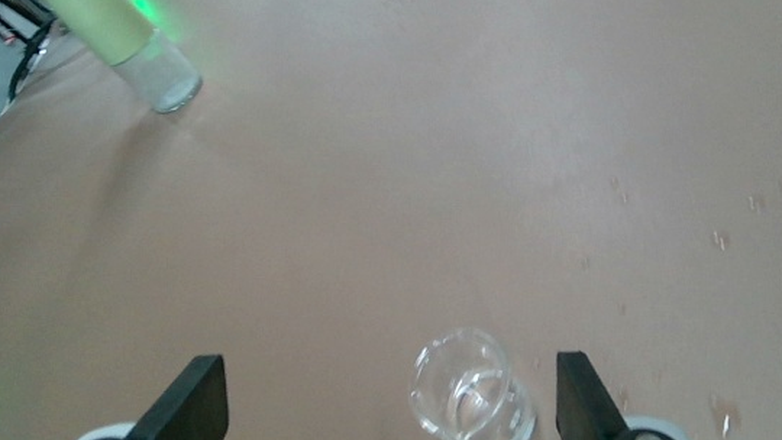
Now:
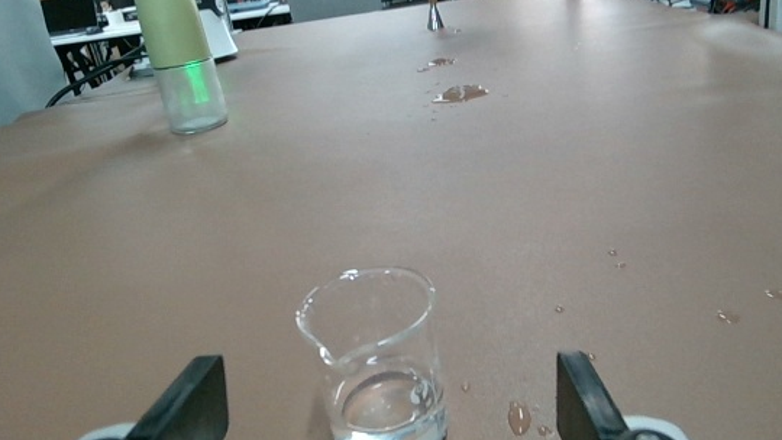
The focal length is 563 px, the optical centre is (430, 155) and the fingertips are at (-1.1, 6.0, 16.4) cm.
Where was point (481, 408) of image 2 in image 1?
[552, 382]
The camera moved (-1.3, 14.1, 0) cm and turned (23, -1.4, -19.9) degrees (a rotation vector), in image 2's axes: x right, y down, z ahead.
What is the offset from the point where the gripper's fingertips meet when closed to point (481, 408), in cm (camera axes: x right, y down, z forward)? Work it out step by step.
In image 1: (552, 382)
Lens distortion: small
Corrected for the turn = (552, 382) rotated by (-23, 1.4, 19.9) degrees = (448, 761)
Parallax in y = 761 - 408 = 353 px
Pixels from centre = 761 - 155 = 606 px
Depth = (focal length * move down - pixels from centre * move ahead) / parallax = (563 * 14.1 - 606 * 0) / 353 = (7938.3 - 0) / 353 = 7938.3 / 353 = 22.5 cm
Right of the camera = (x - centre x) * depth / focal length = (481 - 430) * 22.5 / 563 = 2.0 cm
Down from the camera = (y - centre y) * depth / focal length = (408 - 155) * 22.5 / 563 = 10.1 cm
From the fingertips = (right, down, depth) - fingertips = (2.0, 10.1, 22.5) - (-1.1, 6.0, 16.4) = (3.1, 4.1, 6.1) cm
Would closing now pinch that exact spot? no
